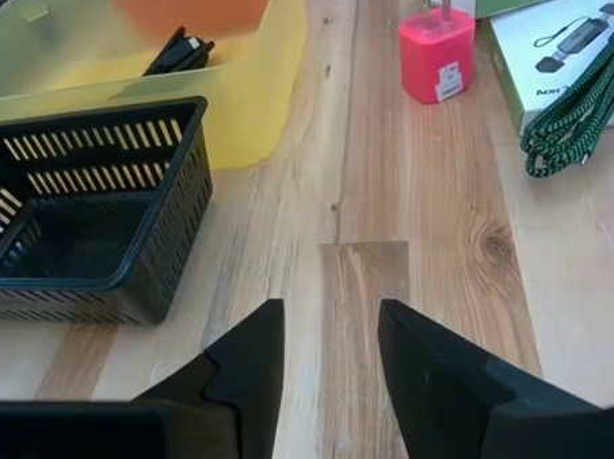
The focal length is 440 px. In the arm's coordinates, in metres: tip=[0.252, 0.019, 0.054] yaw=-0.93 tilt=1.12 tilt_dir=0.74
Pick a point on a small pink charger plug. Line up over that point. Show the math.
Small pink charger plug: pixel (437, 34)
Going straight down, the gripper lands at: (360, 419)
Error right in the image ≈ 0.065 m
Error up in the image ≈ 0.179 m
Image right, in the arm's axes = (cos(yaw), sin(yaw)) = (cos(-0.93), sin(-0.93)) = (0.598, -0.802)
Image up, in the arm's axes = (-sin(yaw), cos(yaw)) = (0.802, 0.598)
Move = error right × image right + error up × image up = 0.065 × (0.598, -0.802) + 0.179 × (0.802, 0.598) = (0.182, 0.055) m
Goal = tip + move = (0.252, 0.019) + (0.182, 0.055) = (0.434, 0.074) m
Length of the move = √(0.182² + 0.055²) = 0.190 m
Lined up already (within 0.02 m)? 0.190 ≥ 0.02, so no
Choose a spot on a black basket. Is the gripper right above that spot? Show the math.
Black basket: pixel (39, 230)
Going straight down, the gripper lands at: (360, 419)
Error right in the image ≈ -0.177 m
Error up in the image ≈ 0.124 m
Image right, in the arm's axes = (cos(yaw), sin(yaw)) = (cos(-0.93), sin(-0.93)) = (0.598, -0.802)
Image up, in the arm's axes = (-sin(yaw), cos(yaw)) = (0.802, 0.598)
Move = error right × image right + error up × image up = -0.177 × (0.598, -0.802) + 0.124 × (0.802, 0.598) = (-0.006, 0.216) m
Goal = tip + move = (0.252, 0.019) + (-0.006, 0.216) = (0.246, 0.235) m
Length of the move = √((-0.006)² + 0.216²) = 0.216 m
Lined up (within 0.02 m)? 0.216 ≥ 0.02, so no
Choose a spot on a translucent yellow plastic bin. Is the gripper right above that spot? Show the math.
Translucent yellow plastic bin: pixel (57, 54)
Going straight down, the gripper lands at: (360, 419)
Error right in the image ≈ -0.237 m
Error up in the image ≈ 0.338 m
Image right, in the arm's axes = (cos(yaw), sin(yaw)) = (cos(-0.93), sin(-0.93)) = (0.598, -0.802)
Image up, in the arm's axes = (-sin(yaw), cos(yaw)) = (0.802, 0.598)
Move = error right × image right + error up × image up = -0.237 × (0.598, -0.802) + 0.338 × (0.802, 0.598) = (0.129, 0.392) m
Goal = tip + move = (0.252, 0.019) + (0.129, 0.392) = (0.381, 0.411) m
Length of the move = √(0.129² + 0.392²) = 0.413 m
Lined up (within 0.02 m)? 0.413 ≥ 0.02, so no
